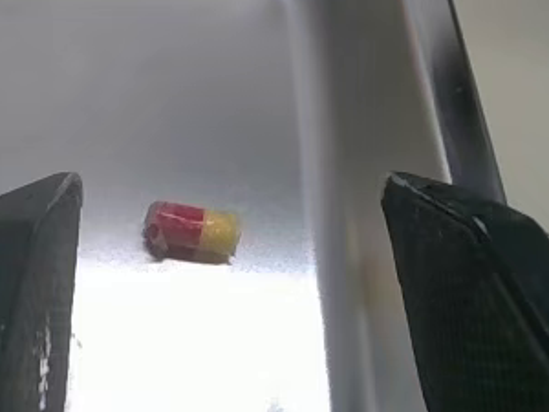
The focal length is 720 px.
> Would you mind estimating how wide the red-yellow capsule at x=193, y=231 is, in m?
0.011 m
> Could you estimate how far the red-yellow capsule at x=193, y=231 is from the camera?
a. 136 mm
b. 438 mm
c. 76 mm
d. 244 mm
a
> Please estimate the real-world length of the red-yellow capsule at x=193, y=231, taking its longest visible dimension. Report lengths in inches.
0.7 in
